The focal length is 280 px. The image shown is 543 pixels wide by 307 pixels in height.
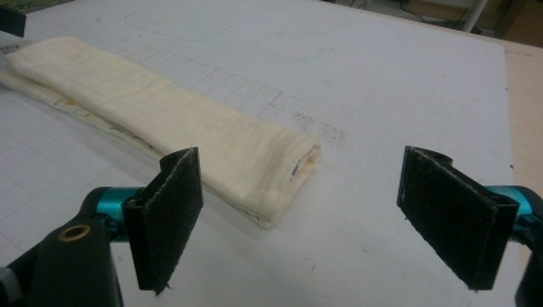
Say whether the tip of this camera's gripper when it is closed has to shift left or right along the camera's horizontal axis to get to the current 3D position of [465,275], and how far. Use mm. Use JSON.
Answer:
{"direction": "right", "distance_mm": 41}

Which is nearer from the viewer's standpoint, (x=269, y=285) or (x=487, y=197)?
(x=487, y=197)

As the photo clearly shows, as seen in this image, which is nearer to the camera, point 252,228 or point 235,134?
point 252,228

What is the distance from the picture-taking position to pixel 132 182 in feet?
0.618

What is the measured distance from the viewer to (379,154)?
21.6cm

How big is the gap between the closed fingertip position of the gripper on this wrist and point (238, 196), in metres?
0.062

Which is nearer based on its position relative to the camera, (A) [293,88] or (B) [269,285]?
(B) [269,285]

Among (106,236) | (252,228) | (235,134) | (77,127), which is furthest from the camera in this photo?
(77,127)

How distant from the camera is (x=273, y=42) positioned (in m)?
0.344

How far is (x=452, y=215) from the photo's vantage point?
0.076 meters

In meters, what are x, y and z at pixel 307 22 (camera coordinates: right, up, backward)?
(0.052, 0.185, -0.393)

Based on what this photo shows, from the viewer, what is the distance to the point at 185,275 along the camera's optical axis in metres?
0.148

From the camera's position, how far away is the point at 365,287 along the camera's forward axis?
0.482ft

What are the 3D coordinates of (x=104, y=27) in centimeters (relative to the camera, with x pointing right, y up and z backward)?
(-21.8, 16.4, -36.1)

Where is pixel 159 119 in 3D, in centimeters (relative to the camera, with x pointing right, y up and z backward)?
(-8.2, 2.5, -20.4)

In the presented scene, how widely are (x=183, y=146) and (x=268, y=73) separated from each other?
14.3cm

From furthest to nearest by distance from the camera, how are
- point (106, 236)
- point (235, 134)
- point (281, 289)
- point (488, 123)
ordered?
point (488, 123)
point (235, 134)
point (281, 289)
point (106, 236)

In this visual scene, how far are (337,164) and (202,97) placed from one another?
4.73 inches

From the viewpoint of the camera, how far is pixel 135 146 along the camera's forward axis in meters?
0.212

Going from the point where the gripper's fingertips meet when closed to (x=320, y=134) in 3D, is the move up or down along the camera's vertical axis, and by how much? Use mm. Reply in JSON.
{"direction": "up", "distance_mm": 21}

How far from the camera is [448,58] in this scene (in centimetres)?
33.4

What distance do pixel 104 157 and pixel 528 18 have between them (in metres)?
2.415

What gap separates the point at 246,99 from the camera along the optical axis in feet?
0.852

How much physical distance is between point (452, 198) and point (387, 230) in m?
0.103

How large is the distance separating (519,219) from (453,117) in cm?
21.9

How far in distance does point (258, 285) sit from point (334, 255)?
0.047 m

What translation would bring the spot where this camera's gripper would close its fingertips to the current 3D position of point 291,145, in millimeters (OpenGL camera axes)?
(4, 12, -70)
